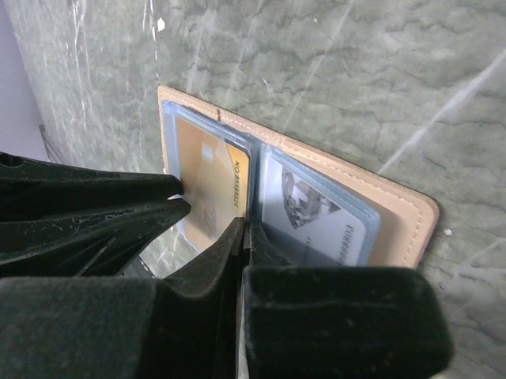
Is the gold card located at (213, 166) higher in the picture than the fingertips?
Yep
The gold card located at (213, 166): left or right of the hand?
Left
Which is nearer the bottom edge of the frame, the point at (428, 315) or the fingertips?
The point at (428, 315)
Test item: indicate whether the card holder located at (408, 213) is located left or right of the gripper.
Right
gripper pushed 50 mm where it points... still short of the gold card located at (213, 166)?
Nope
